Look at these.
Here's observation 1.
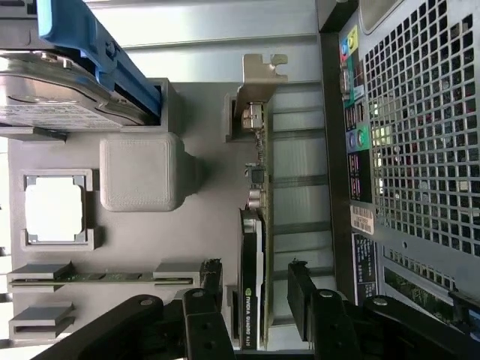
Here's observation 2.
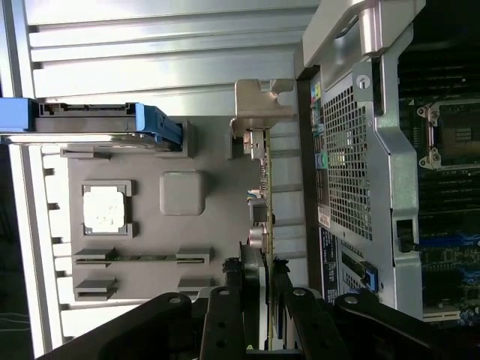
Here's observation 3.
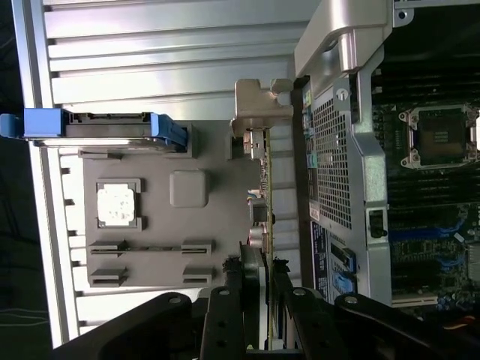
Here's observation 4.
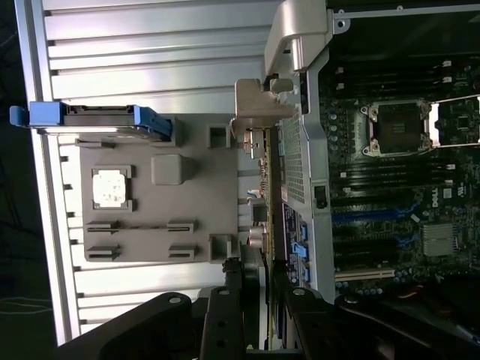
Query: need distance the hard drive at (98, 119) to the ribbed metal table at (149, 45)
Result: 19.9 centimeters
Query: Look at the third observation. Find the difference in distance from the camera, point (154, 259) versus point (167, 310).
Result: 27.7 centimeters
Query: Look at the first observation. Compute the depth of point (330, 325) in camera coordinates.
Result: 8.4 centimeters
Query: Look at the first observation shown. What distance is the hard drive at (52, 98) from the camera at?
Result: 13.4 centimeters
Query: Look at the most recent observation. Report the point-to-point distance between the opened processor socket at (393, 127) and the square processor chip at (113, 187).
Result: 38.7 centimeters
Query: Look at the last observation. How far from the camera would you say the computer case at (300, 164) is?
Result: 28.2 centimeters
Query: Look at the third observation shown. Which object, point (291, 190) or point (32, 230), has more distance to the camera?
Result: point (32, 230)
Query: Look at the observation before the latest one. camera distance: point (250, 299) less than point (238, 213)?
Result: yes
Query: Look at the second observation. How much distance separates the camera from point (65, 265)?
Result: 34.3 centimeters
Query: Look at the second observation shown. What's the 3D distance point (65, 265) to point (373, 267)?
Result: 33.0 centimeters
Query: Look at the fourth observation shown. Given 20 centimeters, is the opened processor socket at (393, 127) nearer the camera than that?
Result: no
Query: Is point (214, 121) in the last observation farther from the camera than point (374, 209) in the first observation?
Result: yes
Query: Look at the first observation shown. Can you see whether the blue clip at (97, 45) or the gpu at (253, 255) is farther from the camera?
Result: the gpu
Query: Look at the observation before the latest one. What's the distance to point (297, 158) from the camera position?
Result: 35.6 centimeters
